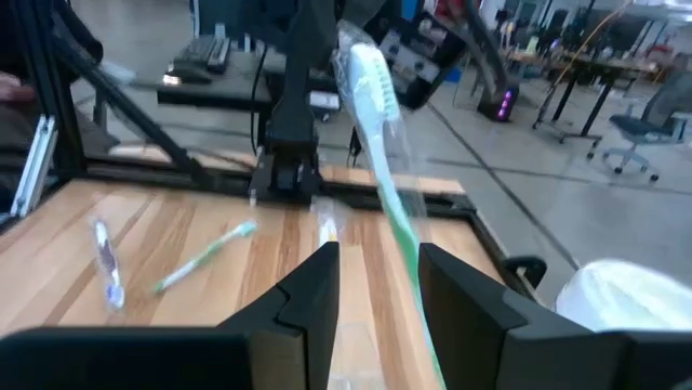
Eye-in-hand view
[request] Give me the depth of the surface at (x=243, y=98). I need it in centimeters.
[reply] 94.3 centimeters.
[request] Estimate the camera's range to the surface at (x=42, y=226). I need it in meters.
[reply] 0.488 meters.
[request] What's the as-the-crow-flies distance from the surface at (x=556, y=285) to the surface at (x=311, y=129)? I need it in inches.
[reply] 81.7 inches.
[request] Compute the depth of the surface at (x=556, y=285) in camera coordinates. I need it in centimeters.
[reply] 206.7 centimeters.
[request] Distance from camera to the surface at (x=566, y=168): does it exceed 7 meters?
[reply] No.
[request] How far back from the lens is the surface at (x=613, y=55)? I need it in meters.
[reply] 4.291 meters.
